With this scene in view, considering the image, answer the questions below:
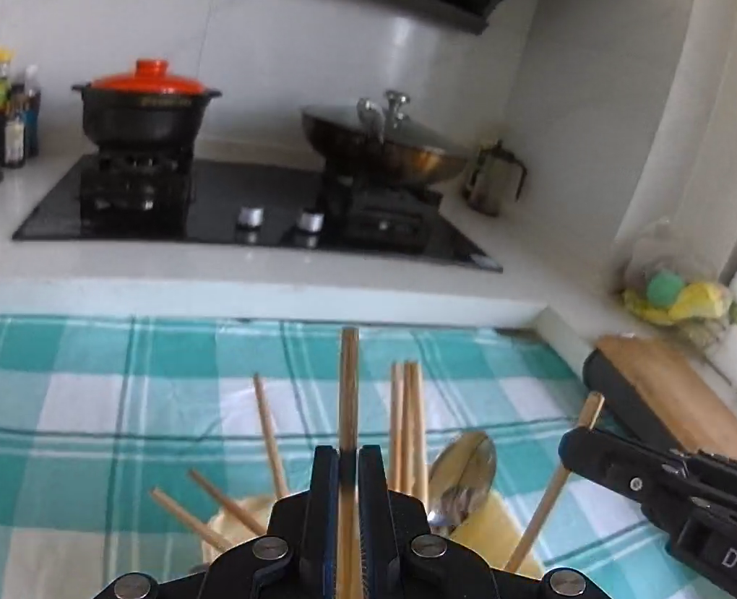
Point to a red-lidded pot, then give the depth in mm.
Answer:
(145,108), 547 mm

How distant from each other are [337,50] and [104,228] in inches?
26.84

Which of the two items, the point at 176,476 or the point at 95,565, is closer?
the point at 95,565

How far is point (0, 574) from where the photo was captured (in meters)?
0.182

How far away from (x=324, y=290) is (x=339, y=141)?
0.285 m

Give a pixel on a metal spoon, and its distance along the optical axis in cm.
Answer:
(463,472), 21.9 cm

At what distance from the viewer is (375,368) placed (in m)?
0.511

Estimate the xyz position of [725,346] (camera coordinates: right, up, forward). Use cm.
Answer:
(74.3, -7.2, 70.3)

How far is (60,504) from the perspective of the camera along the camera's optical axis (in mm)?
252

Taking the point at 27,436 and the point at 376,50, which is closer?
the point at 27,436

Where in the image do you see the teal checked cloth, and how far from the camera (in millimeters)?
[21, 444], 279 millimeters

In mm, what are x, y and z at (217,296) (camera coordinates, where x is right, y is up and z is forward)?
(-170, 5, 488)

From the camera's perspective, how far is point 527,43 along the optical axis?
101.4 cm

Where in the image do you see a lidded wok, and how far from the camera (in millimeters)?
[388, 144], 649 millimeters

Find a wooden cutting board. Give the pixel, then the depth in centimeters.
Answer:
[684, 394], 52.4 centimeters

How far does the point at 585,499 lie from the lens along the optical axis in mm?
409

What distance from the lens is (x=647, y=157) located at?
2.378ft

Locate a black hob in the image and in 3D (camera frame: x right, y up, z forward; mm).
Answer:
(246, 215), at (-168, 118, 597)

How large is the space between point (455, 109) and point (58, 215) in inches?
37.26

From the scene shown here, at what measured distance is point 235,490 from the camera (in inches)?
12.66

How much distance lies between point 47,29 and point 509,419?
3.672ft

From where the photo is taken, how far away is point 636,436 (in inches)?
19.59

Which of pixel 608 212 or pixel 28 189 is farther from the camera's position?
pixel 608 212
